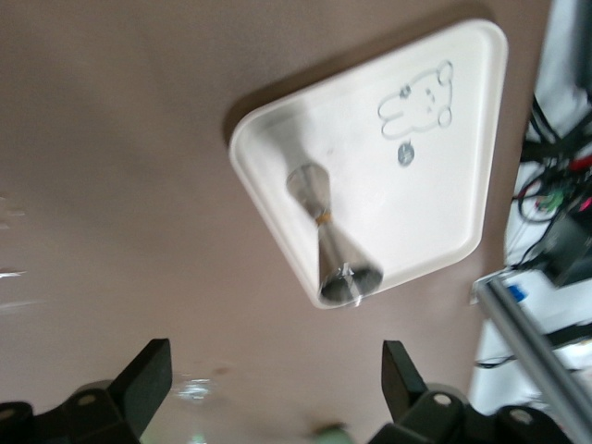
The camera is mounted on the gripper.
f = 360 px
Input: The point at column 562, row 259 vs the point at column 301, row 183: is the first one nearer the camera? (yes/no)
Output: No
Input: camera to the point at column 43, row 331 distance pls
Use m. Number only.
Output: 0.391
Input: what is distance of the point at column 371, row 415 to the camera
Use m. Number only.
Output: 0.996
